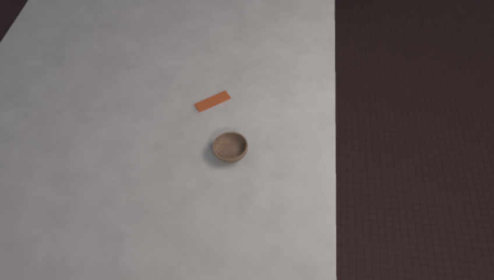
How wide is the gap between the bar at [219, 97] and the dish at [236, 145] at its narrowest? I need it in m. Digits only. 0.086
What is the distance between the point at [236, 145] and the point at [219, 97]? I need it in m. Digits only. 0.125
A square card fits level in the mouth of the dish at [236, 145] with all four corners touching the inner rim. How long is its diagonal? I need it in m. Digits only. 0.056
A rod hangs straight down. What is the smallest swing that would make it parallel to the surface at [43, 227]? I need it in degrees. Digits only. 90
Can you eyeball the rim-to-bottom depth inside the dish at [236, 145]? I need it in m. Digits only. 0.016
